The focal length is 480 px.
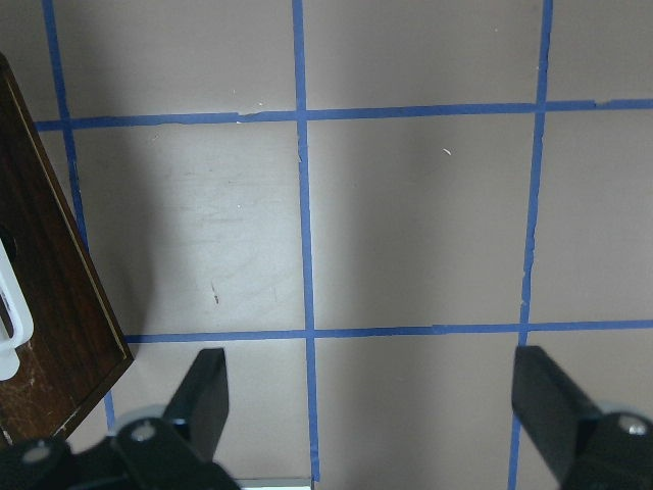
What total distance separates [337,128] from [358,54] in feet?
0.237

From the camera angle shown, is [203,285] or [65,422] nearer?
[65,422]

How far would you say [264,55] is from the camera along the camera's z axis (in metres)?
0.462

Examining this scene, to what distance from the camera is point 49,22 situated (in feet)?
1.491

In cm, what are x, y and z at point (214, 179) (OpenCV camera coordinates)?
(-12.3, -6.6, 49.1)

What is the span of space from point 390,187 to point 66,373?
350 mm

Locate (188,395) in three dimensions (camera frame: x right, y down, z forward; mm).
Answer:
(-37, 38, 119)

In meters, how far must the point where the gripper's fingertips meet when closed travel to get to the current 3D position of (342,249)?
0.352

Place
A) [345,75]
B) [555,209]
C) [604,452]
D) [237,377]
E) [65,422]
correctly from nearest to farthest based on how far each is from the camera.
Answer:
[604,452] → [65,422] → [345,75] → [555,209] → [237,377]

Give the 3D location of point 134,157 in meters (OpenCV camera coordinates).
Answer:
(-0.204, -0.087, 0.485)

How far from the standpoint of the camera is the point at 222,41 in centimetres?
45.9

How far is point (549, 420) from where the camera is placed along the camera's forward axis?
0.121m

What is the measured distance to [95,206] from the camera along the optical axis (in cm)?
49.5

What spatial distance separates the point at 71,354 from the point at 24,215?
0.132 m

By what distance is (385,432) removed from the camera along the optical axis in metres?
0.563

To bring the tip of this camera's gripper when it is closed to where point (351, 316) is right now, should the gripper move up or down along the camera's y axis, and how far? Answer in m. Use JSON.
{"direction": "down", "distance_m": 0.043}

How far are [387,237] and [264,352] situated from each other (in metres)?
0.189

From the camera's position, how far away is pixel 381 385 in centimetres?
54.8

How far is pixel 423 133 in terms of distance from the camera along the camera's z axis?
480mm

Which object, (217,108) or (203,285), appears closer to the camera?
(217,108)

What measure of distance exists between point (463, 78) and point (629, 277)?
28.2 centimetres

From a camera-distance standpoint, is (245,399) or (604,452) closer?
(604,452)

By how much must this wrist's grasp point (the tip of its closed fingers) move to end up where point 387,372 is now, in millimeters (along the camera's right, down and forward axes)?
(48, 108, 385)

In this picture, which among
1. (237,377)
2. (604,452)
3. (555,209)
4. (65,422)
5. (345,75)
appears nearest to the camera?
(604,452)

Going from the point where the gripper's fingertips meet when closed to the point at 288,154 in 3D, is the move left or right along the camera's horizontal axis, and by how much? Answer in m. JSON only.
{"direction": "left", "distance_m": 0.059}

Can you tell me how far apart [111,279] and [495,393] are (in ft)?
1.471

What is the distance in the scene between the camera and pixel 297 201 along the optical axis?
1.630ft
